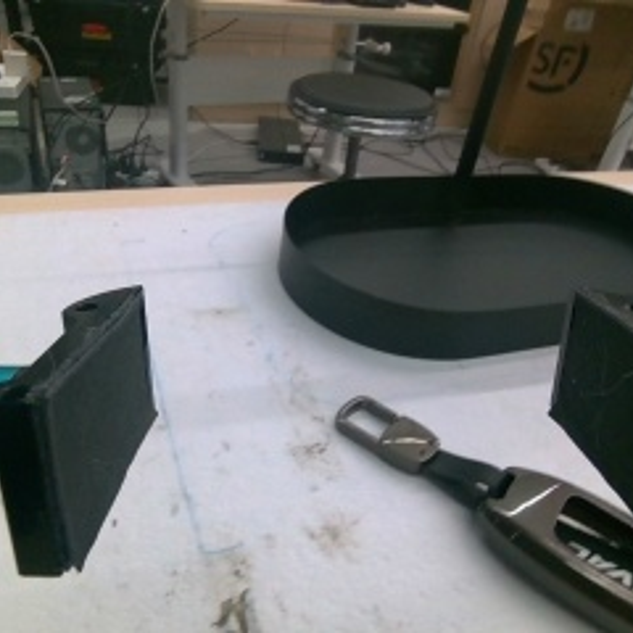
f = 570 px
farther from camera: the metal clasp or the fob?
the metal clasp

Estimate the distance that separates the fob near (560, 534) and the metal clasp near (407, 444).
about 6.1 centimeters

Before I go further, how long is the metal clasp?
about 4.3 centimeters

